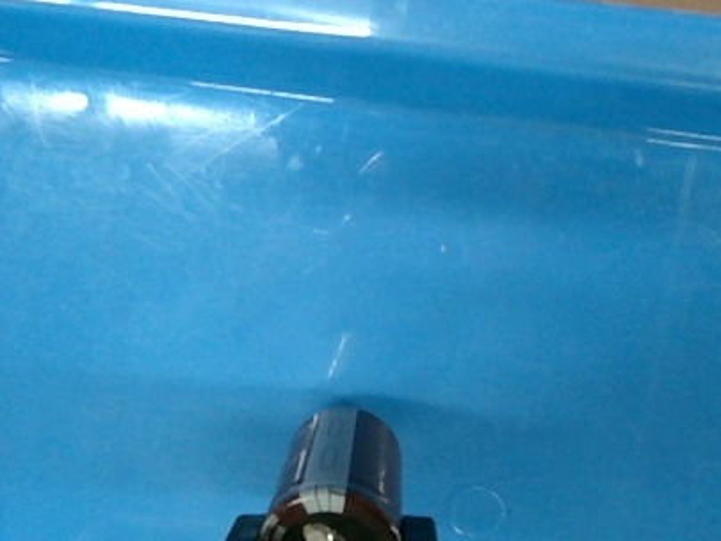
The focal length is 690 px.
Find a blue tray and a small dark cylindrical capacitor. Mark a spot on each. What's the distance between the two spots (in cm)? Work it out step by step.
Blue tray: pixel (143, 207), depth: about 17.9 cm
Small dark cylindrical capacitor: pixel (328, 536), depth: about 13.9 cm
Offset in the image plane: about 8.9 cm
Depth offset = 17.9 - 13.9 = 4.0 cm
Distance = sqrt(offset in the image plane^2 + depth offset^2) = sqrt(8.9^2 + 4.0^2) = 9.8 cm
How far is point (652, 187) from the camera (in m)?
0.171
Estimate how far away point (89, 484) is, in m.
0.203
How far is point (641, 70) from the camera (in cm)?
14.1
